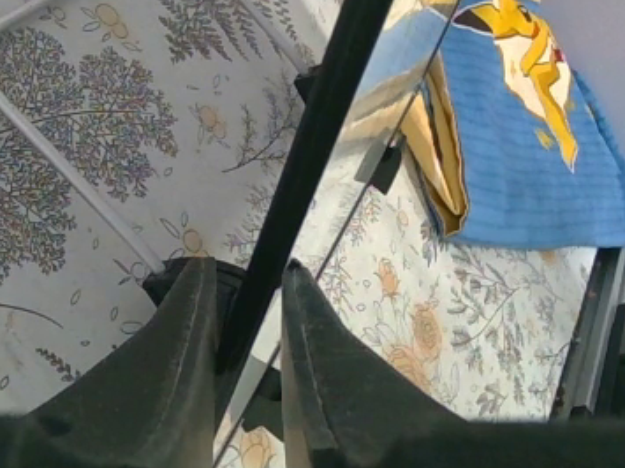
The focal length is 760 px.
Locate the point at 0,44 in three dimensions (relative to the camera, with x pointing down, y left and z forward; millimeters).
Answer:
(-64, 106, 246)

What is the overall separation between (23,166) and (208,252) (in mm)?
83

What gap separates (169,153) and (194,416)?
222mm

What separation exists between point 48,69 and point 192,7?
0.10 metres

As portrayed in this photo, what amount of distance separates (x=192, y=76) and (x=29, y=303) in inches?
5.31

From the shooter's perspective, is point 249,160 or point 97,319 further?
point 249,160

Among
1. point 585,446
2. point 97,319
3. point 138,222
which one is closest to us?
point 585,446

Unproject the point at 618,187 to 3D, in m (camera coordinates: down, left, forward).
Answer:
(-0.049, -0.311, 0.790)

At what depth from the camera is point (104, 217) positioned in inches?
10.21

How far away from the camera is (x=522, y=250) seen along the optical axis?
55.4cm

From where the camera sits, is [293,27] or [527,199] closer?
[293,27]

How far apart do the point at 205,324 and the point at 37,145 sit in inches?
6.39

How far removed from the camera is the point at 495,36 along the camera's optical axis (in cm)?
59.4

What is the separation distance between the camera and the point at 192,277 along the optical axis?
13.0cm

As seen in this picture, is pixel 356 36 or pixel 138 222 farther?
pixel 138 222

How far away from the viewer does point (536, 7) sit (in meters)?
0.73

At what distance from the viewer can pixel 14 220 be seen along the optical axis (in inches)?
9.08

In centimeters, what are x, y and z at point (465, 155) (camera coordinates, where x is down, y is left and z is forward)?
(-4.9, -9.3, 47.1)

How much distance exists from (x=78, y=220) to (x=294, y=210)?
0.16 meters

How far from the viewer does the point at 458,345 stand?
1.420 feet

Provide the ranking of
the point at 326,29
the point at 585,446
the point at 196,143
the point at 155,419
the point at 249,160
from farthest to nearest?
the point at 326,29 → the point at 249,160 → the point at 196,143 → the point at 155,419 → the point at 585,446

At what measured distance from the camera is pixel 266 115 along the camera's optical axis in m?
0.36

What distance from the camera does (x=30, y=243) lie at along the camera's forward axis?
9.17 inches
